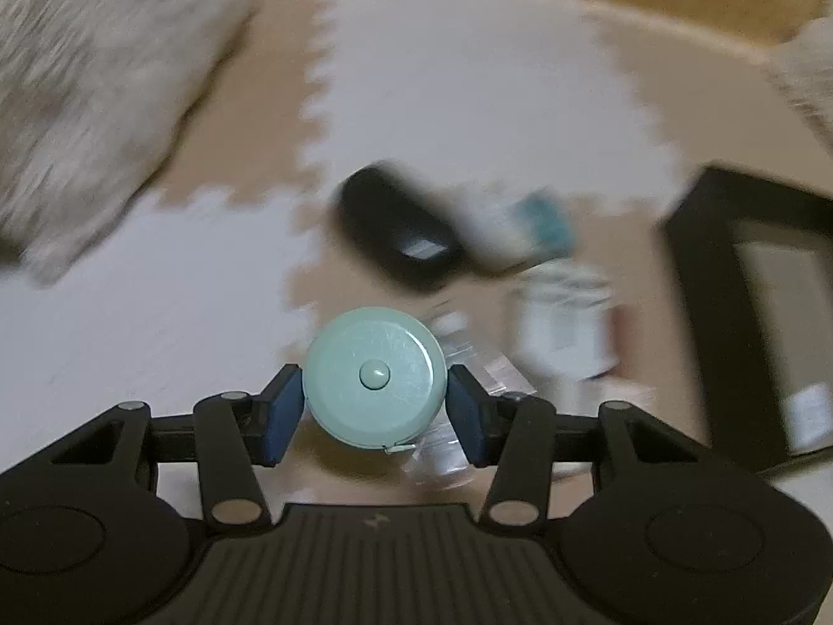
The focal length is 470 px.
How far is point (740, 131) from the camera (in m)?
0.37
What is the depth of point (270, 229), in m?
0.27
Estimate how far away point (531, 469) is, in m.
0.07
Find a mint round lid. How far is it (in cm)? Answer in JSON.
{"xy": [374, 373], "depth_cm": 14.0}
